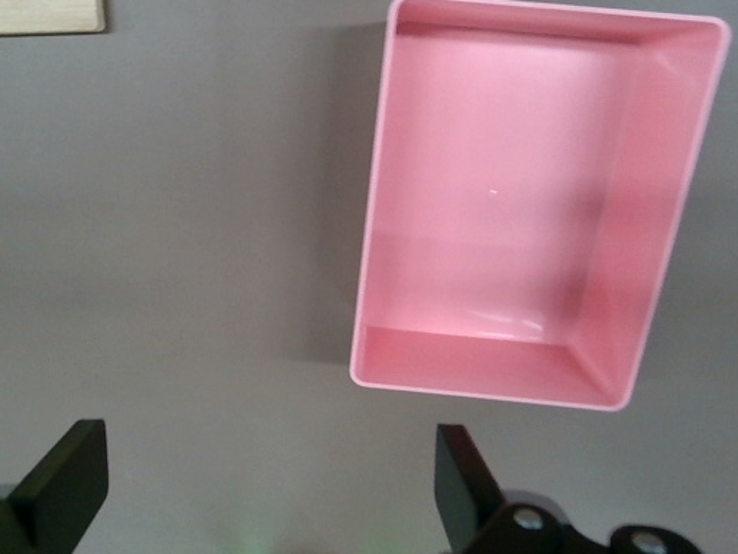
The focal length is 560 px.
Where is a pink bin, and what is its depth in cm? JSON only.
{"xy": [543, 126], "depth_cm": 51.4}
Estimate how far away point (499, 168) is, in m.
0.527
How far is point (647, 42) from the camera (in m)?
0.474
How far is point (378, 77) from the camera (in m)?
0.511
